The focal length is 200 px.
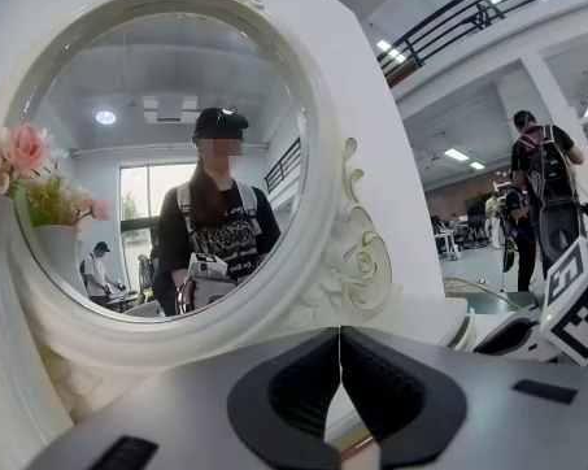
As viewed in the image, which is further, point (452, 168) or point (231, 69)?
point (452, 168)

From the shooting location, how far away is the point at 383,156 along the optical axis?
0.418m

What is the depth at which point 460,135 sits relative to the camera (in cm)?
270.0

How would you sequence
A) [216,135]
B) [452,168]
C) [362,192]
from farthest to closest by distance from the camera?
[452,168] → [362,192] → [216,135]

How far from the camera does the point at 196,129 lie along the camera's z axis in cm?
25.6

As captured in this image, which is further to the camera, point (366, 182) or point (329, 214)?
point (366, 182)

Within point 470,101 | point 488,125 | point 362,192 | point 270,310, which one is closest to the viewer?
point 270,310

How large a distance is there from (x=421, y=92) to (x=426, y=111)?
27.3 centimetres

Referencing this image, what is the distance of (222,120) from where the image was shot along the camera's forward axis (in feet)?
0.898

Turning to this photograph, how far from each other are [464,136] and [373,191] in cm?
434.4

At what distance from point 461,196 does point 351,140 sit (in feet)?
16.786

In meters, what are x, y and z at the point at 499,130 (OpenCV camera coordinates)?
(3.807, -2.121, 2.195)

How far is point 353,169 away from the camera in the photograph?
1.047 ft

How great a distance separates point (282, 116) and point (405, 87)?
2804 millimetres

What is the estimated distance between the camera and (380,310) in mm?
303

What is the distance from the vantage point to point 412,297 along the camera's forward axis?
32.5 cm

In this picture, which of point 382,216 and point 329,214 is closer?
point 329,214

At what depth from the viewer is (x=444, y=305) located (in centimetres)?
24.4

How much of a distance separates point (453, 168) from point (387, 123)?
4762 mm

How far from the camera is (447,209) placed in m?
3.862

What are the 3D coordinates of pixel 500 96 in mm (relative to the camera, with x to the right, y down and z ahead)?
(2701, -2006, 1401)

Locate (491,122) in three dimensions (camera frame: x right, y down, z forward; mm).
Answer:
(3358, -2090, 2066)

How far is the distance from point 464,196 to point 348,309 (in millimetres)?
5193
